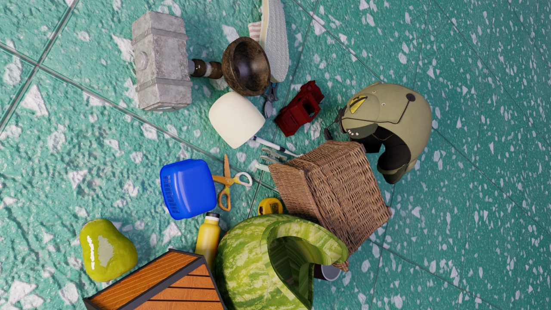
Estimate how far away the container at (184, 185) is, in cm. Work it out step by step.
Endpoints: (180, 161), (195, 216)
Real size ≈ 11.4 cm
Size in pixels = sqrt((195 - 180)^2 + (216 - 161)^2) = 57 px
Focal length ≈ 390 px
Distance = focal length * real size / size in pixels = 390 * 11.4 / 57 = 78.0 cm
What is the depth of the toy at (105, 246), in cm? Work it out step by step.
Endpoints: (104, 219), (104, 282)
Real size ≈ 10.9 cm
Size in pixels = 282 - 219 = 63 px
Distance = focal length * real size / size in pixels = 390 * 10.9 / 63 = 67.5 cm
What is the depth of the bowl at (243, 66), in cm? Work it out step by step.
Endpoints: (245, 36), (245, 96)
Real size ≈ 12.5 cm
Size in pixels = 96 - 36 = 60 px
Distance = focal length * real size / size in pixels = 390 * 12.5 / 60 = 81.2 cm
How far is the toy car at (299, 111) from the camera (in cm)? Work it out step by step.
Endpoints: (319, 88), (281, 131)
Real size ≈ 14.5 cm
Size in pixels = sqrt((319 - 281)^2 + (131 - 88)^2) = 57 px
Distance = focal length * real size / size in pixels = 390 * 14.5 / 57 = 99.2 cm
